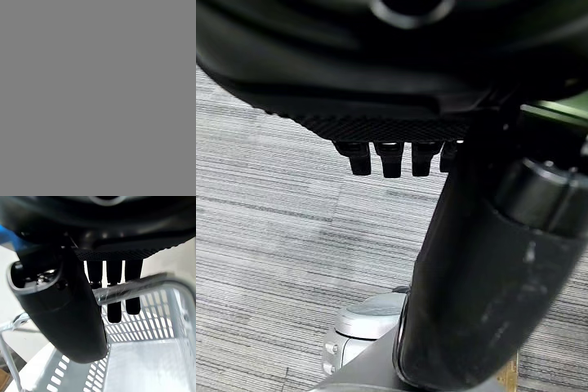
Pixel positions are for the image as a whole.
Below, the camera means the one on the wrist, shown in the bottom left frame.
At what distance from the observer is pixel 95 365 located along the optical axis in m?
0.289

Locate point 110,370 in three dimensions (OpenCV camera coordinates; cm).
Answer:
(3.1, 20.1, 31.5)

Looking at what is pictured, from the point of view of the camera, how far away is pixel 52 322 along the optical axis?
61mm

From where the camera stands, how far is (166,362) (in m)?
0.286

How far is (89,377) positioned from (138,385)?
11.9 centimetres

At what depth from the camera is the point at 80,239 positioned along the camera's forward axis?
54 millimetres

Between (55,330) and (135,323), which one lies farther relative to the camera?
(135,323)

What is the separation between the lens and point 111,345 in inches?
14.12

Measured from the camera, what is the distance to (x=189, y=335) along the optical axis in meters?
0.095

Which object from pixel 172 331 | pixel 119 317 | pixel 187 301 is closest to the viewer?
pixel 187 301

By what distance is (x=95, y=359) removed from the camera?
0.269 ft

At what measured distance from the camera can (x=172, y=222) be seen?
0.154 feet

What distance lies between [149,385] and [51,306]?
1.074 feet

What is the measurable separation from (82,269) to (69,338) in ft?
0.125

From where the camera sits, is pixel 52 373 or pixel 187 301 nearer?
pixel 187 301

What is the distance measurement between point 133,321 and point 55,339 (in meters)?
0.269

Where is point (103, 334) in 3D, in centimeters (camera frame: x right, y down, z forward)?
(0.4, 2.6, 7.8)

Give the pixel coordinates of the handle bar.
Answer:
(137,288)
